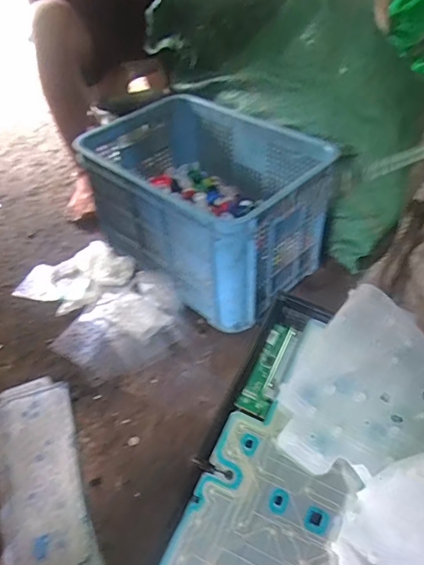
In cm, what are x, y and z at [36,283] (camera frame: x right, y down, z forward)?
(-42.9, 0.4, 111.3)

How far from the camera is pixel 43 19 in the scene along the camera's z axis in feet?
3.552

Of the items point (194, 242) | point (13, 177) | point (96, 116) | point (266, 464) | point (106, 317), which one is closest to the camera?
point (266, 464)

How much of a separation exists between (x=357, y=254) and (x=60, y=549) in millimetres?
885

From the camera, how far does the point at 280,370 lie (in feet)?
0.955

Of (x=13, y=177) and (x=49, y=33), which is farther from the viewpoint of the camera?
(x=13, y=177)

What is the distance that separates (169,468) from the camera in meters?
0.800

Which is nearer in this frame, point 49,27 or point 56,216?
point 49,27

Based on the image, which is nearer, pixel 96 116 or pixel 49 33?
pixel 49 33

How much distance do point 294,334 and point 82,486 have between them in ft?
2.053

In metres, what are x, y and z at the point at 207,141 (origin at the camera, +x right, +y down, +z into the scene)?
(-0.011, -0.361, 1.193)

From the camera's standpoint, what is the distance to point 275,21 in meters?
1.110

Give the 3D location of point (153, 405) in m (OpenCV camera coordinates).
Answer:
(-0.118, 0.247, 0.894)

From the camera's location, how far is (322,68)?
3.405ft

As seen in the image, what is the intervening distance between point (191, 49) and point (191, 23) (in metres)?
0.055

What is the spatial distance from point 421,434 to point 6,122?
5.623ft

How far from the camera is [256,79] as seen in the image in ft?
3.361

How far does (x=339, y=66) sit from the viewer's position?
3.474 feet

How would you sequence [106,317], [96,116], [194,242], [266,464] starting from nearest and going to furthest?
[266,464], [194,242], [106,317], [96,116]

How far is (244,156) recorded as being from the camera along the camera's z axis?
3.749 ft

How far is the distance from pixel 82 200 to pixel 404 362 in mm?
1176

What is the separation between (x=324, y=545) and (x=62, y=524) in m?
0.629

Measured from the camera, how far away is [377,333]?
29.0cm
